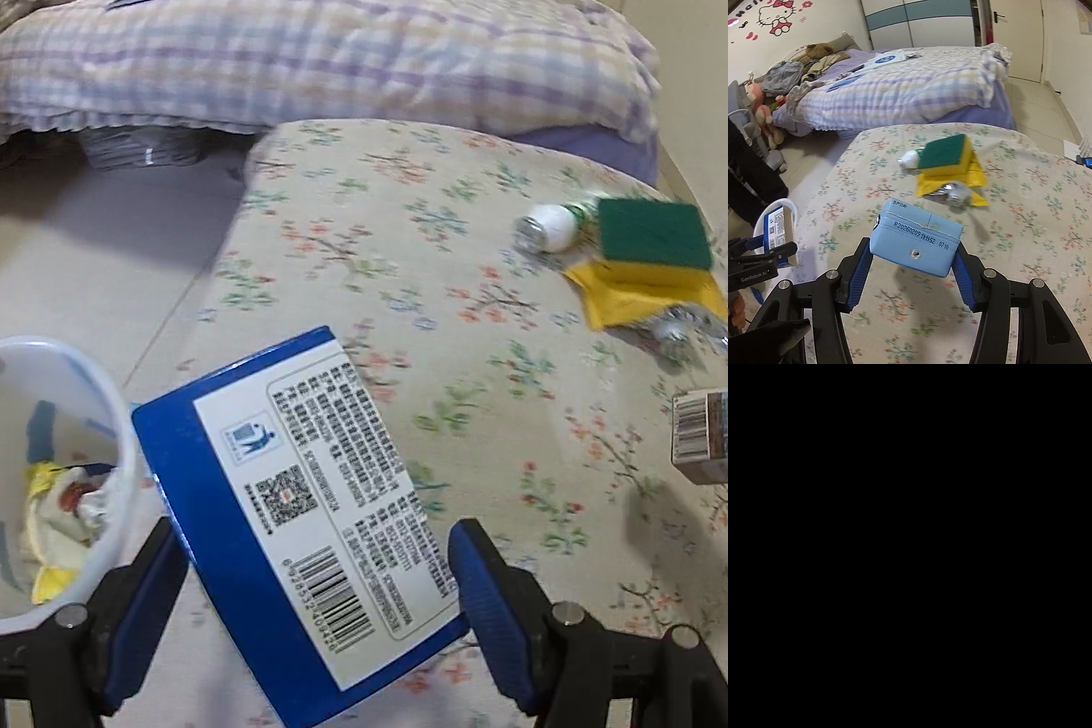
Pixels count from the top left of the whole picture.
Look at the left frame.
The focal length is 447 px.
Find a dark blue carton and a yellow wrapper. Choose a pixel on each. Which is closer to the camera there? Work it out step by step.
Dark blue carton: at (296, 519), depth ≈ 10.0 cm
Yellow wrapper: at (647, 298), depth ≈ 23.1 cm
Depths: 10.0 < 23.1
Closer: dark blue carton
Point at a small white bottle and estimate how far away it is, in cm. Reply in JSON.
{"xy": [550, 228], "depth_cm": 25.6}
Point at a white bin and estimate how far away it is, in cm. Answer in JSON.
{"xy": [10, 479], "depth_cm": 31.8}
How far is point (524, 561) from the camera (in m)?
0.18
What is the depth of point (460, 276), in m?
0.26
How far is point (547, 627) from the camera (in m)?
0.07
